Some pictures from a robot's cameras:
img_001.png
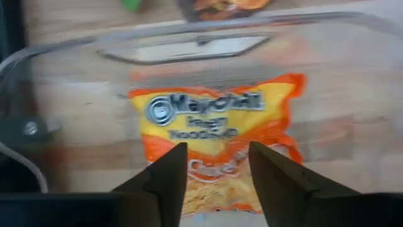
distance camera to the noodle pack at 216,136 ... 0.142 meters.
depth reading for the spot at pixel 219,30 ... 0.178 meters.
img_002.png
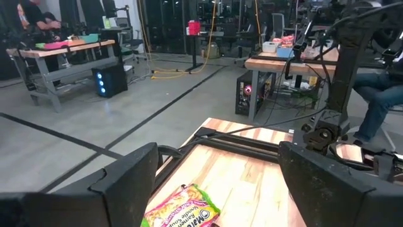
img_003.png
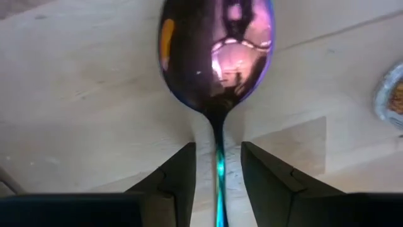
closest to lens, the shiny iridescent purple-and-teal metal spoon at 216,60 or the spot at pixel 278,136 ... The shiny iridescent purple-and-teal metal spoon at 216,60.
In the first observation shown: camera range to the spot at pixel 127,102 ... 0.188 meters.
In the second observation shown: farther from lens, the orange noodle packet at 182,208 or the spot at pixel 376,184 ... The orange noodle packet at 182,208.
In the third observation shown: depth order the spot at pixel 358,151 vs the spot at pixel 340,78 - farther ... The spot at pixel 358,151.
